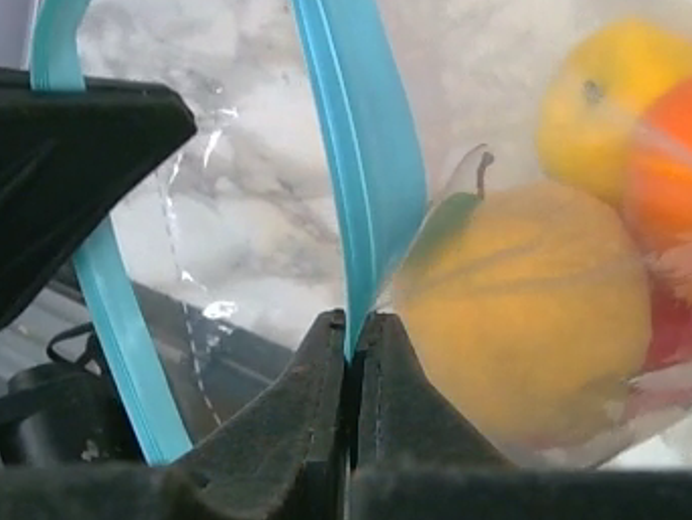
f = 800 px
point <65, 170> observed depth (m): 0.20
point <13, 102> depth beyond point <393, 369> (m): 0.07
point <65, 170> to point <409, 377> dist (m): 0.13
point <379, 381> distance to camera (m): 0.11
